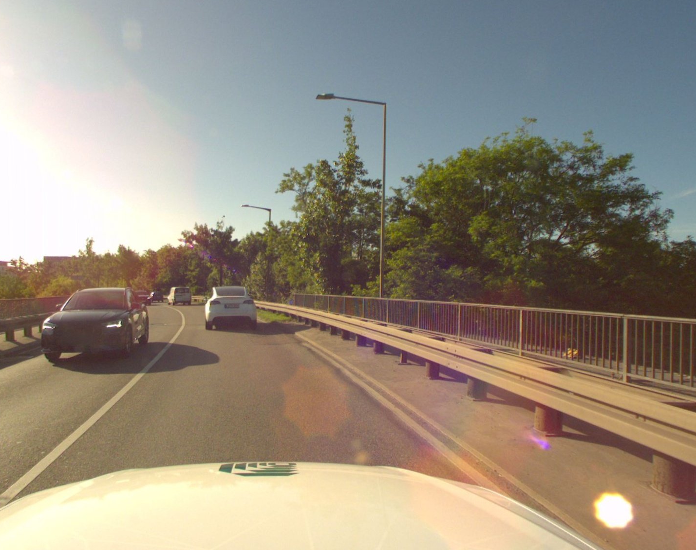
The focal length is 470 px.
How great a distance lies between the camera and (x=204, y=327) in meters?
17.8

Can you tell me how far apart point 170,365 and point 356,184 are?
20.0 metres

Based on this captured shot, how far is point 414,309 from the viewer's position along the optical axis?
15.3 meters

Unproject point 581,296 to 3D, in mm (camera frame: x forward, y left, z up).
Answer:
(17562, -7421, -725)

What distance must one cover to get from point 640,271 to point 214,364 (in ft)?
56.9

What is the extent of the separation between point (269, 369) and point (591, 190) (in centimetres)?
1651

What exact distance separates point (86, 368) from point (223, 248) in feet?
120

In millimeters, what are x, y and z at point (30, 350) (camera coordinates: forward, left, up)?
(10693, 8098, -1927)

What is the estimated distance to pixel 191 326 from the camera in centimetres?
1828

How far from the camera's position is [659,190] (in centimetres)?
2242

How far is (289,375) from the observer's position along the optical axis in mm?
7850

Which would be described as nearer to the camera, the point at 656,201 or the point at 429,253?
the point at 429,253

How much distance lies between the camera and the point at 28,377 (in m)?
7.24

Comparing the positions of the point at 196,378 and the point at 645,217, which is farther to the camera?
the point at 645,217

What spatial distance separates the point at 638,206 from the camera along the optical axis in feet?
76.7

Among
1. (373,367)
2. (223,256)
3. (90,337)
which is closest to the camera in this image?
(373,367)

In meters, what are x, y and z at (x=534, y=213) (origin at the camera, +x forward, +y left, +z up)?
(18.83, -6.43, 2.18)

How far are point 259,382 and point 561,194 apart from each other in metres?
19.3

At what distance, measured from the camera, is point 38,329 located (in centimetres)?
1561

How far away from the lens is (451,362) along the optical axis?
6.25m

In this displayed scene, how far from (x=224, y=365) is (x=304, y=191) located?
2402 centimetres

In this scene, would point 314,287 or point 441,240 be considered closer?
point 441,240

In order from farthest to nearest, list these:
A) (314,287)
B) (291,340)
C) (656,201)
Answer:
(314,287), (656,201), (291,340)
